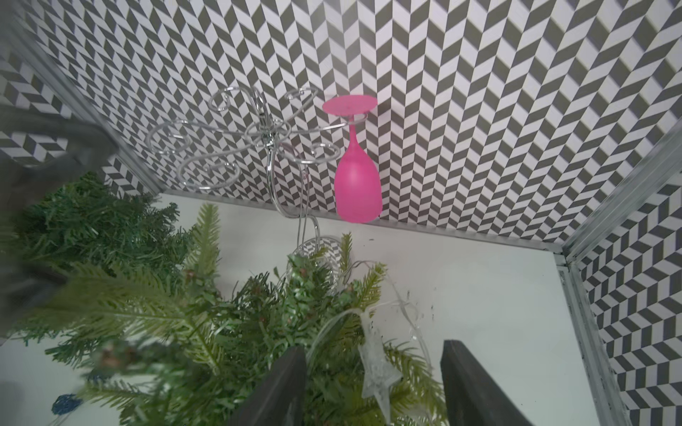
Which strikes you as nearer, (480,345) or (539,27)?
(539,27)

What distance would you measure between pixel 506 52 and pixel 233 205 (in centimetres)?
68.4

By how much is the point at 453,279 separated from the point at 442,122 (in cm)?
31.4

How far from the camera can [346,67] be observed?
37.2cm

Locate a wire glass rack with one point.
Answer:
[258,136]

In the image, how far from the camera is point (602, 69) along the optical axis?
302mm

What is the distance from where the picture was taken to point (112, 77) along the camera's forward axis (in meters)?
0.51

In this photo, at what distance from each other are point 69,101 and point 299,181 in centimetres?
55.6

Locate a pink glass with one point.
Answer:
(356,185)

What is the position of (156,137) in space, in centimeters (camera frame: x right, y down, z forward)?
(-48.3, -18.4, 60.6)

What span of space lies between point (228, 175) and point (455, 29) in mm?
583

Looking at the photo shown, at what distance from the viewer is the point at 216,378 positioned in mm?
148

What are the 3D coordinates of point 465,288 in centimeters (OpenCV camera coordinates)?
(25.5, 14.6, 51.2)

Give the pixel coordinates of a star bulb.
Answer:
(377, 372)

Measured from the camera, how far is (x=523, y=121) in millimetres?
369

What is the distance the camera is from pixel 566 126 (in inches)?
14.19

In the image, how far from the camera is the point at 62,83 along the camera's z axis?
1.748 feet

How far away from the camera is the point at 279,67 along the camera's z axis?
402mm

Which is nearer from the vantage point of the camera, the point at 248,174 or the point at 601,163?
the point at 601,163

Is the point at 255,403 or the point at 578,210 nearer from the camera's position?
the point at 255,403
